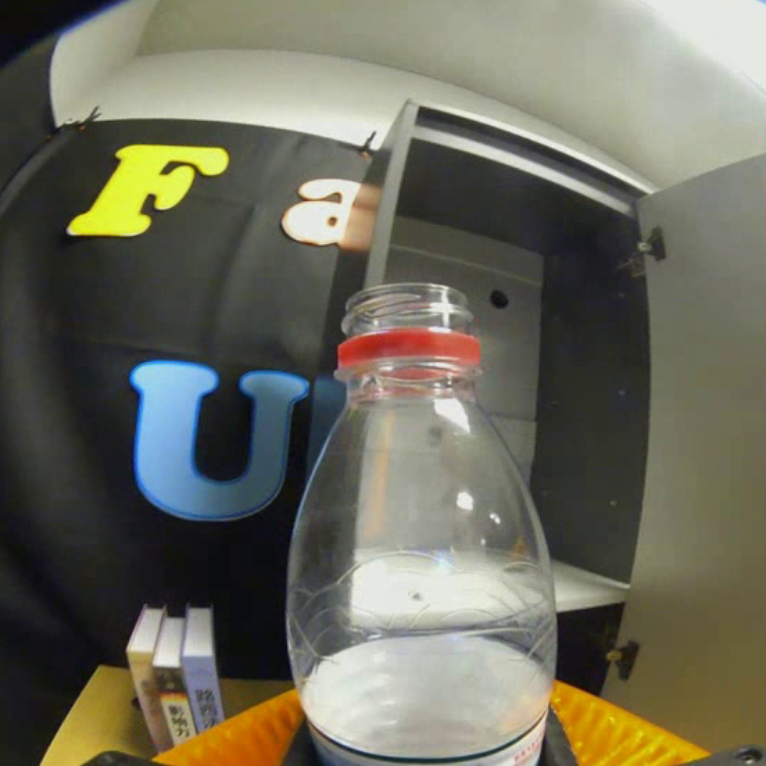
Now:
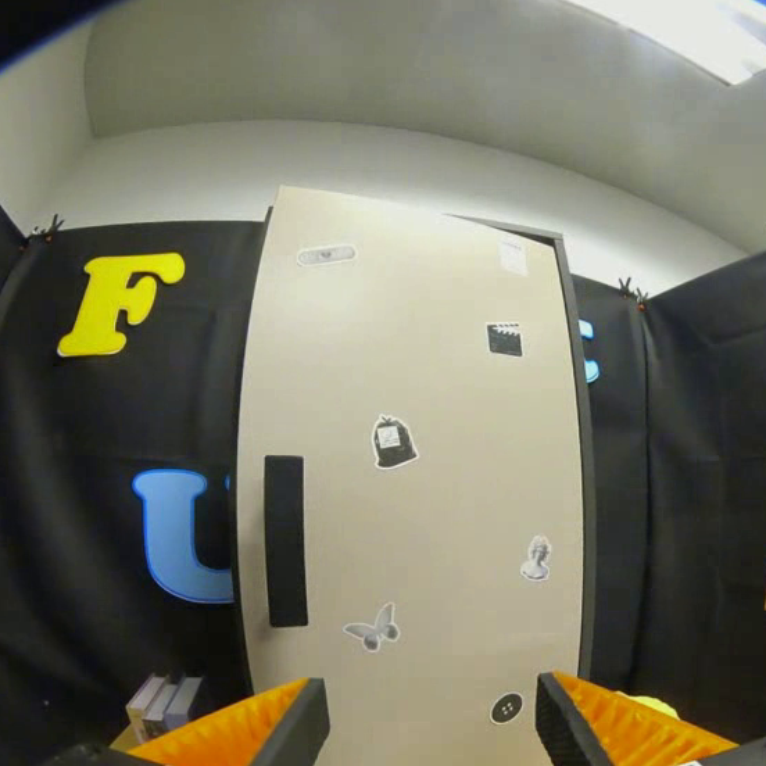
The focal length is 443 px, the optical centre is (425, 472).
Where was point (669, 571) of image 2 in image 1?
hidden
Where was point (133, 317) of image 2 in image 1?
[162, 202]
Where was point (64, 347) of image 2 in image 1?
[76, 226]
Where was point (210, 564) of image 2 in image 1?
[211, 473]
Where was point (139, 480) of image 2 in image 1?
[138, 372]
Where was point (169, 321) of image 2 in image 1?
[200, 211]
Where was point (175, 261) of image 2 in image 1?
[218, 155]
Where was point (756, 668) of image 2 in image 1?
hidden
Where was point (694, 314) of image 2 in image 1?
hidden
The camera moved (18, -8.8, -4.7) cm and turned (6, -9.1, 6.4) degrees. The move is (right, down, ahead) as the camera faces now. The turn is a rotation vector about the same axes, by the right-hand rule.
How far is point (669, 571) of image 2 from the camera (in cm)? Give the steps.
Same point in image 1: hidden, so can't triangulate
Depth by eye ≈ 114.3 cm
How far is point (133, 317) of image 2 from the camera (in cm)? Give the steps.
Same point in image 1: (162, 202)
Lens distortion: too large to triangulate
Depth by eye ≈ 78.9 cm
